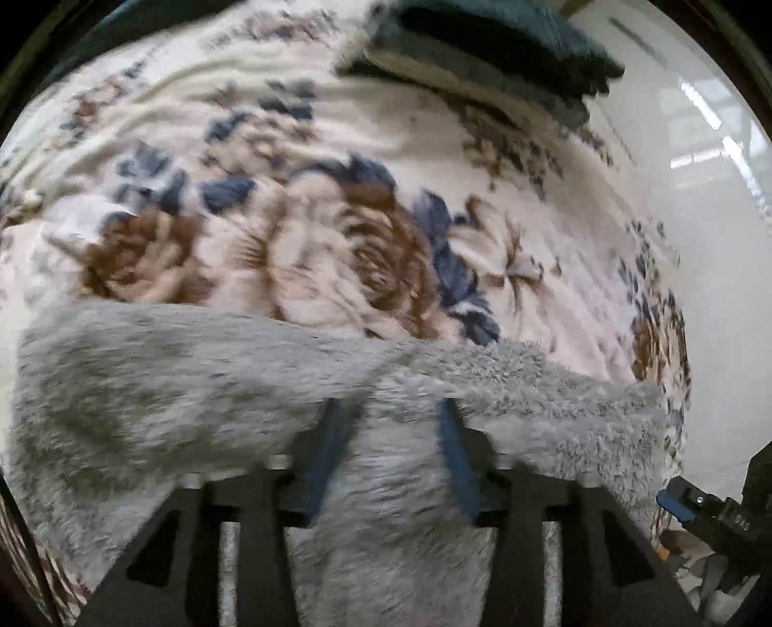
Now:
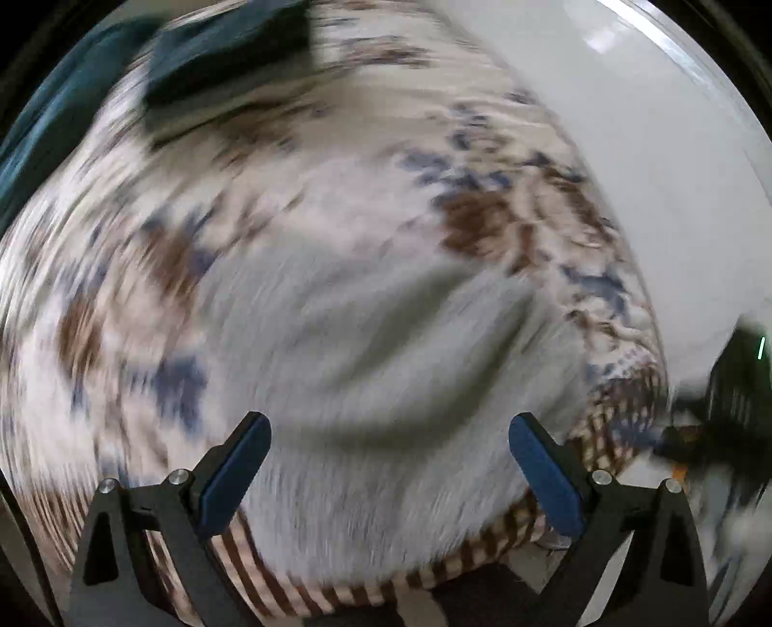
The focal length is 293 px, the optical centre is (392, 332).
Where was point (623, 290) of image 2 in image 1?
[683, 422]
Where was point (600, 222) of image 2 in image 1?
[688, 367]
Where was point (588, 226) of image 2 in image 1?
[681, 368]
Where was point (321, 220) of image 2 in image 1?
[576, 305]
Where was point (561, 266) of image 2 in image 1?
[668, 399]
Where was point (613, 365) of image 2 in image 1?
[667, 480]
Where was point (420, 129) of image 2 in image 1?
[621, 238]
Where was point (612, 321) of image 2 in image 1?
[675, 446]
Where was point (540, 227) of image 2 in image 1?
[666, 364]
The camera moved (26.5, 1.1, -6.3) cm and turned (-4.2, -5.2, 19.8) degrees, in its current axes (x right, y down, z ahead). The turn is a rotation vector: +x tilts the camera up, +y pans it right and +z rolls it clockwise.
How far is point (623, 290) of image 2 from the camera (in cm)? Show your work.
Same point in image 1: (683, 422)
Lens distortion: too large to triangulate
Depth by eye ≈ 34.5 cm
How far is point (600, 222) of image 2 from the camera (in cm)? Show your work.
Same point in image 1: (688, 367)
Lens distortion: too large to triangulate
Depth by eye ≈ 35.9 cm
